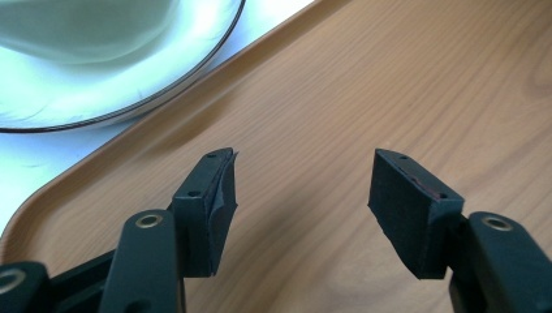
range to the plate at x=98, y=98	14.4 centimetres
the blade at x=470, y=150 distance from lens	not found
